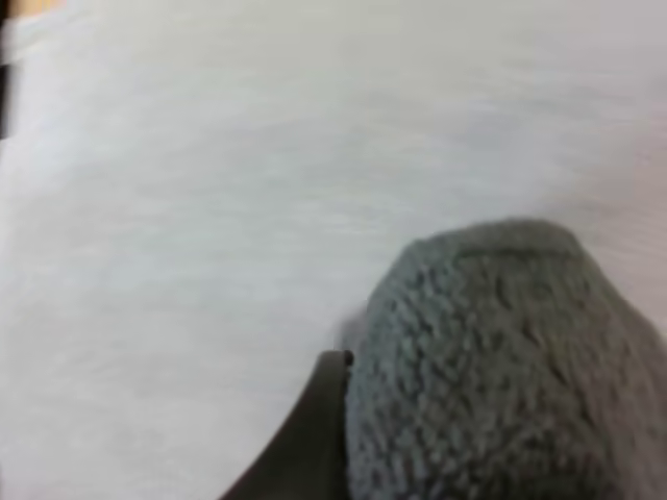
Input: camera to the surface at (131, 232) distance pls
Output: 43.3 cm
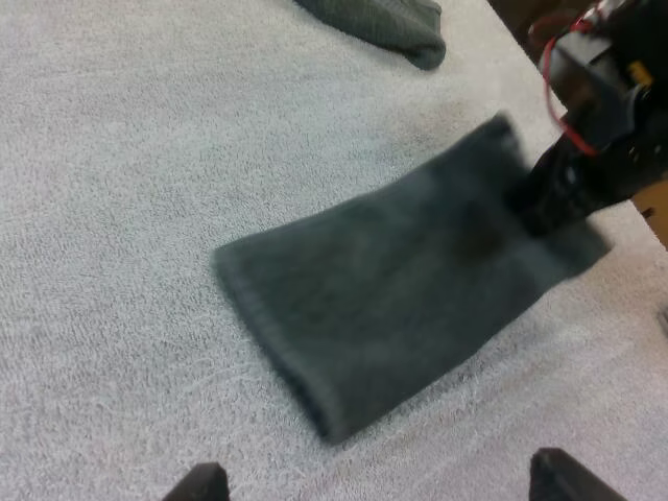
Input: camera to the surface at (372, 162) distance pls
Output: 46.5 cm
